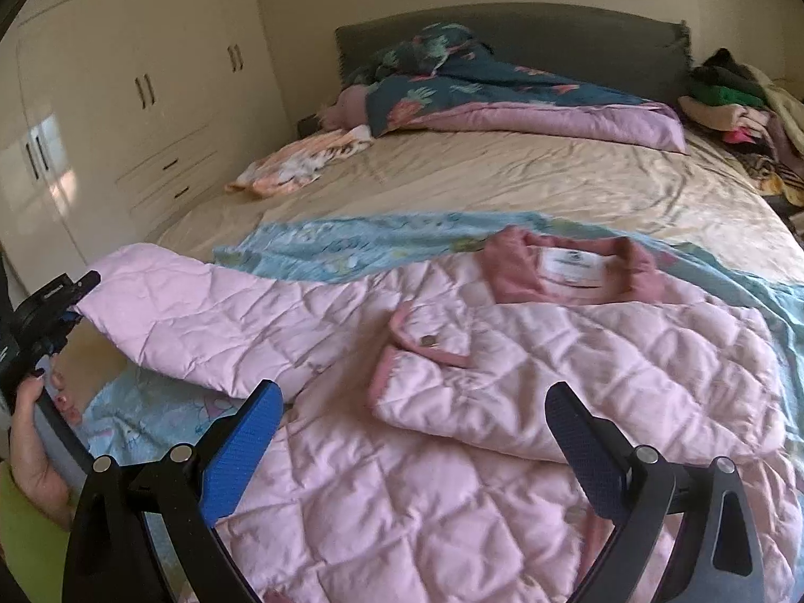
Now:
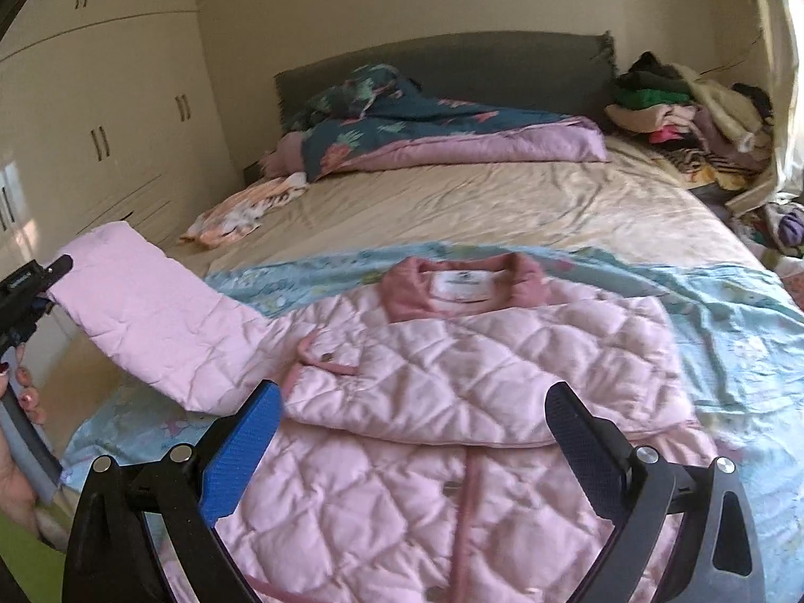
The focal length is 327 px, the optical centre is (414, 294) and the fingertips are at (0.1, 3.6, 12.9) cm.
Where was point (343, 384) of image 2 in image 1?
[452, 379]
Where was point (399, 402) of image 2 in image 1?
[527, 409]
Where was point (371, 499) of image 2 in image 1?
[483, 527]
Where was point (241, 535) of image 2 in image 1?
[305, 566]
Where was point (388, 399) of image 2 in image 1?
[512, 404]
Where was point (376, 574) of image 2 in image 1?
out of view
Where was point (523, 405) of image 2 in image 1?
[659, 420]
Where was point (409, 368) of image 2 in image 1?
[535, 365]
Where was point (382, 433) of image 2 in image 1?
[504, 447]
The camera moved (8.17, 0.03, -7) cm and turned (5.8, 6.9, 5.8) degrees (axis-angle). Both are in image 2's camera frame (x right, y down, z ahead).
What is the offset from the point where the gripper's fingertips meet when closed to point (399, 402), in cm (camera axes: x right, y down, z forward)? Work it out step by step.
In image 1: (527, 409)
Lens distortion: too large to triangulate
Depth by eye ≈ 29.2 cm
Right of the camera ≈ -1.5 cm
Down from the camera ≈ 10.1 cm
Offset = (right, down, depth) - fingertips = (-1.5, 10.1, 29.2) - (0.1, 3.6, 12.9) = (-1.6, 6.5, 16.3) cm
Between the fingers? no
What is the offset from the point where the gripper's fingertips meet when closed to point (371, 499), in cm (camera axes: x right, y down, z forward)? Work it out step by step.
In image 1: (483, 527)
Lens distortion: too large to triangulate
Depth by eye ≈ 24.0 cm
Right of the camera ≈ -3.7 cm
Down from the camera ≈ 17.6 cm
Offset = (right, down, depth) - fingertips = (-3.7, 17.6, 24.0) - (0.1, 3.6, 12.9) = (-3.8, 14.0, 11.1) cm
Between the fingers? no
